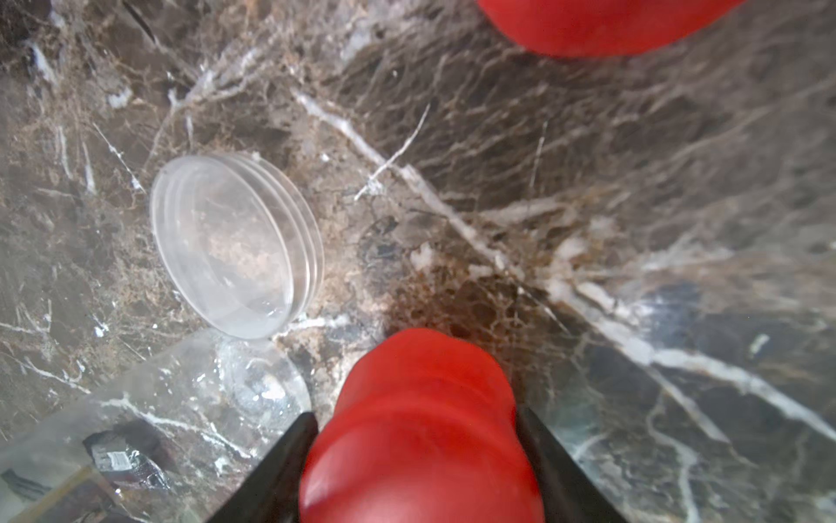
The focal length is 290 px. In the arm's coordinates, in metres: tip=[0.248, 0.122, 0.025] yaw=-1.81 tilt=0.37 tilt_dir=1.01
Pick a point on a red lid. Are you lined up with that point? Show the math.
Red lid: at (421, 430)
Where the gripper would land: (434, 387)
Error right in the picture ≈ 0.009 m (measured in the arm's xy plane; from this camera angle, the point appears left of the landing spot)
Error up in the picture ≈ 0.024 m (measured in the arm's xy plane; from this camera angle, the point appears below the landing spot)
Picture right, in the arm's axes = (cos(yaw), sin(yaw)) = (cos(-1.81), sin(-1.81)) = (-0.237, -0.972)
Picture up, in the arm's axes = (-sin(yaw), cos(yaw)) = (0.972, -0.237)
Move = error right · picture right + error up · picture up = 0.009 · (-0.237, -0.972) + 0.024 · (0.972, -0.237) = (0.021, -0.014) m
Target = tip + move = (0.248, 0.122) + (0.021, -0.014) = (0.269, 0.108) m
Length of the move = √(0.021² + (-0.014)²) = 0.025 m
Lined up (within 0.02 m)? 0.025 ≥ 0.02, so no
